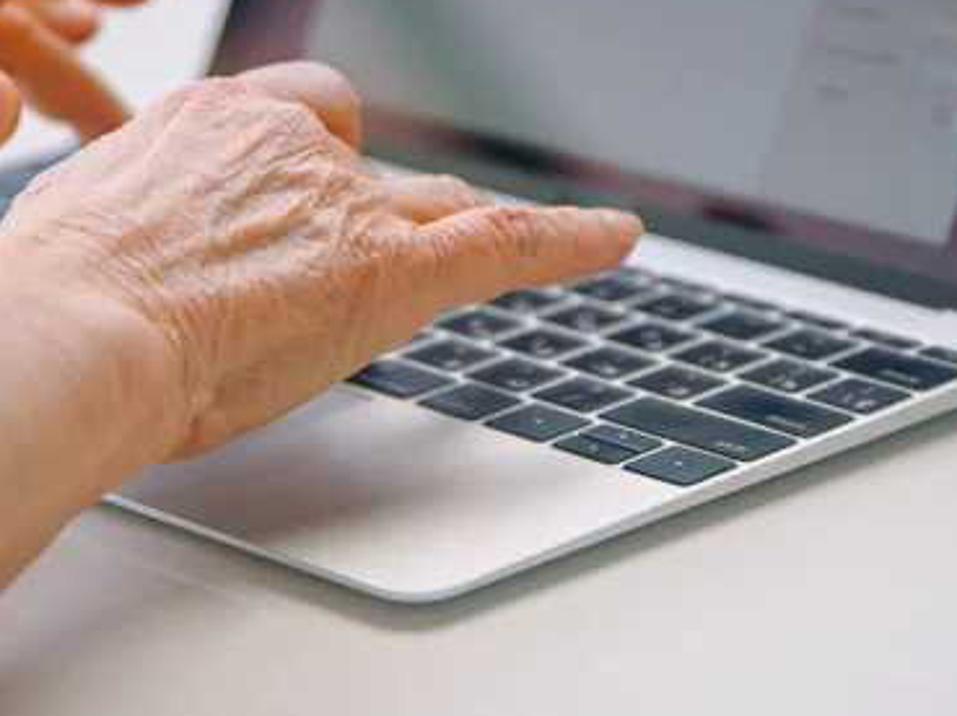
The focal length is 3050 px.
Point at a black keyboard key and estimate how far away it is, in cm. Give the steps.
Position in the image: (698, 429)
Endpoints: (602, 413), (789, 444)
Apparent size = sqrt((789 - 602)^2 + (444 - 413)^2) = 190 px
Physical size ≈ 3.8 cm
Depth = focal length * physical size / apparent size = 3050 * 3.8 / 190 = 61.0 cm
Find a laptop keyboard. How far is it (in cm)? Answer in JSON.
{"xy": [587, 356], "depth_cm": 65.7}
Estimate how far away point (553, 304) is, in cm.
69.3
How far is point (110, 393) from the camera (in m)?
0.55
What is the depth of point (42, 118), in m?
0.82
